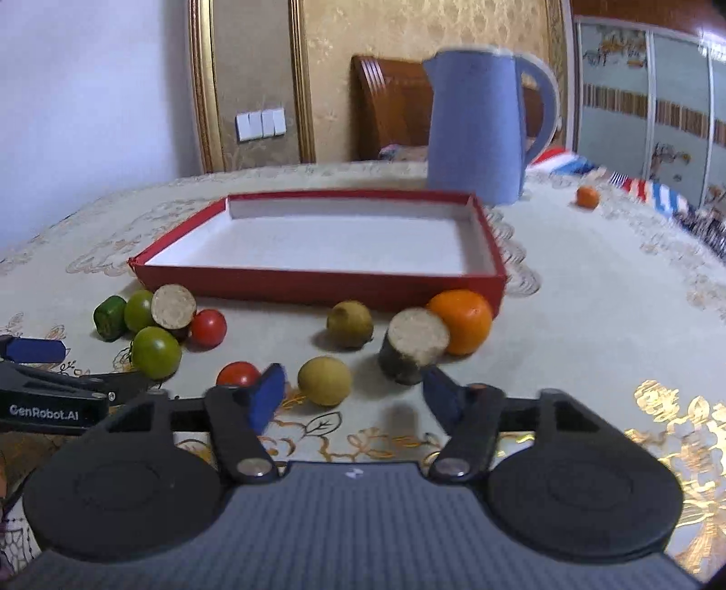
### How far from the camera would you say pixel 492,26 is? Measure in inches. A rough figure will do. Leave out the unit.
59

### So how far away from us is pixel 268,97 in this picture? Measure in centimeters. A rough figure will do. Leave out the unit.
100

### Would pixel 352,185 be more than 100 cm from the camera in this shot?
No

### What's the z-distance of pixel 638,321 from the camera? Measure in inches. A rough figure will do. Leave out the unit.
8

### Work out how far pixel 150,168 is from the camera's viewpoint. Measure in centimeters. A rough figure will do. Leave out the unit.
94

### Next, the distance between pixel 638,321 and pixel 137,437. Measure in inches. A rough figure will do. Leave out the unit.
13

